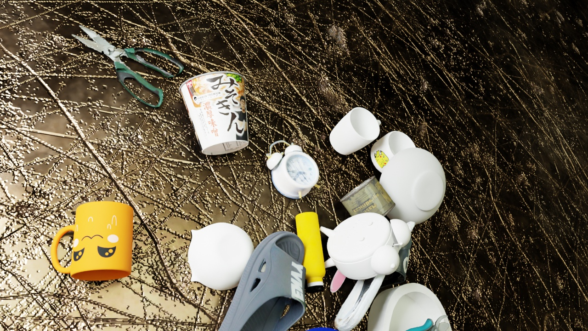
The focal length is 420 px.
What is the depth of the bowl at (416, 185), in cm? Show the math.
Edges: (416, 147), (416, 224)
True size ≈ 16.9 cm
Size in the image = 224 - 147 = 77 px
Depth = focal length · true size / size in the image = 420 · 16.9 / 77 = 92.2 cm
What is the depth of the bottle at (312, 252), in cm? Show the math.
Edges: (306, 211), (316, 291)
True size ≈ 15.0 cm
Size in the image = √((316 - 306)² + (291 - 211)²) = 81 px
Depth = focal length · true size / size in the image = 420 · 15.0 / 81 = 77.8 cm
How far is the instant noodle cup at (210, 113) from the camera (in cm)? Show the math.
Edges: (215, 71), (214, 155)
True size ≈ 15.4 cm
Size in the image = √((215 - 214)² + (155 - 71)²) = 84 px
Depth = focal length · true size / size in the image = 420 · 15.4 / 84 = 77.0 cm
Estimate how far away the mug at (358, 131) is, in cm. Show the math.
Edges: (336, 151), (373, 114)
True size ≈ 11.7 cm
Size in the image = √((373 - 336)² + (151 - 114)²) = 52 px
Depth = focal length · true size / size in the image = 420 · 11.7 / 52 = 94.5 cm
